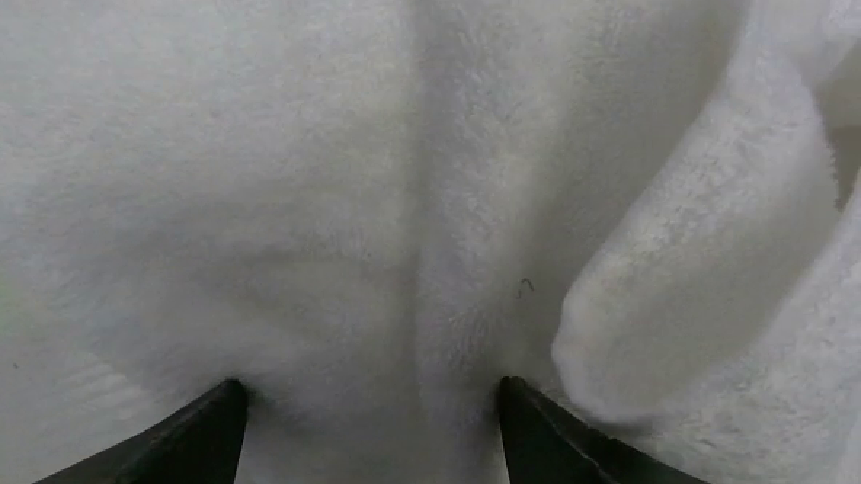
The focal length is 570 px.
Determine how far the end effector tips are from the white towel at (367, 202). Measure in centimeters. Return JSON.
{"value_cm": 4.8}
